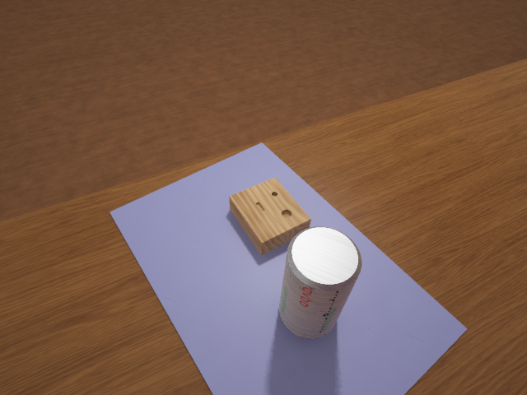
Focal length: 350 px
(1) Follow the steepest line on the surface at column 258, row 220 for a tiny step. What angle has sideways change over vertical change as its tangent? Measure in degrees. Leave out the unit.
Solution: 90
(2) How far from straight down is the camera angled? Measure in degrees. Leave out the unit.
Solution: 41
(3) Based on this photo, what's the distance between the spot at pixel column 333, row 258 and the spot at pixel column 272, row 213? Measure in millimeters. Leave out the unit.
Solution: 162
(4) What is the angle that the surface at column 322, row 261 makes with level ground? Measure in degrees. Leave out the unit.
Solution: 0
